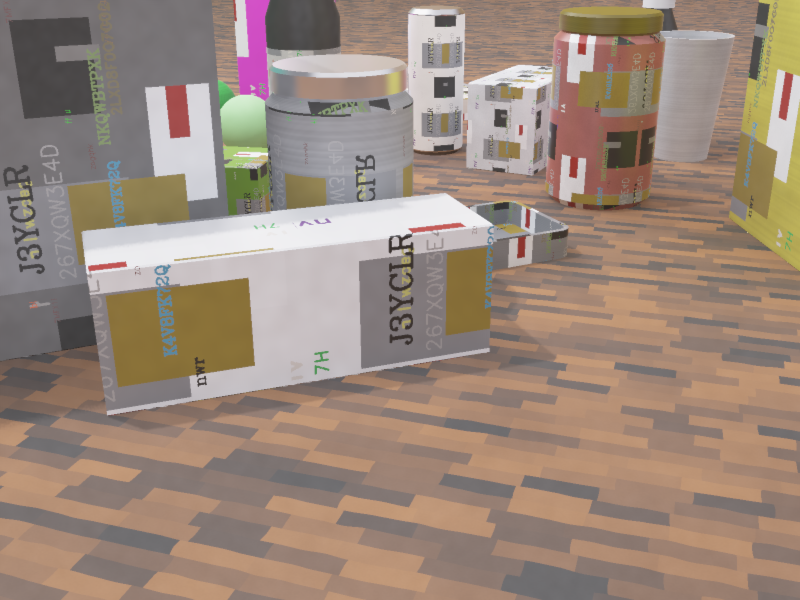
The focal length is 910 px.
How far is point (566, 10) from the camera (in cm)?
68.8
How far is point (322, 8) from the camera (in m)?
0.709
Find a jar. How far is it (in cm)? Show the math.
Pixel: (604, 106)
Edges: (599, 209), (611, 7)
Size in pixels = sqrt((611 - 599)**2 + (209 - 7)**2) = 202 px
Actual size ~ 14.8 cm
Distance = focal length * actual size / size in pixels = 910 * 14.8 / 202 = 66.7 cm
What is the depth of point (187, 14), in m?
0.445
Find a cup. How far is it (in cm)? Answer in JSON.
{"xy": [690, 93], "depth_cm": 81.9}
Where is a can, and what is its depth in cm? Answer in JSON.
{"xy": [436, 77], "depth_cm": 84.6}
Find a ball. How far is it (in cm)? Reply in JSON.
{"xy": [244, 122], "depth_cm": 84.7}
